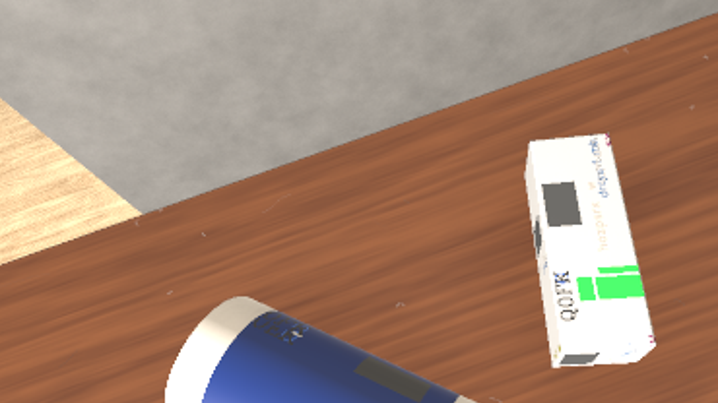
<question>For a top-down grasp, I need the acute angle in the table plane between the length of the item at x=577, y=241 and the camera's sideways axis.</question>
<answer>90°</answer>
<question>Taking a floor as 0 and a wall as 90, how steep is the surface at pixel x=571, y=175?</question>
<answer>0°</answer>
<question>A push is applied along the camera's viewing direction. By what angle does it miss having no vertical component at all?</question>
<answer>60°</answer>
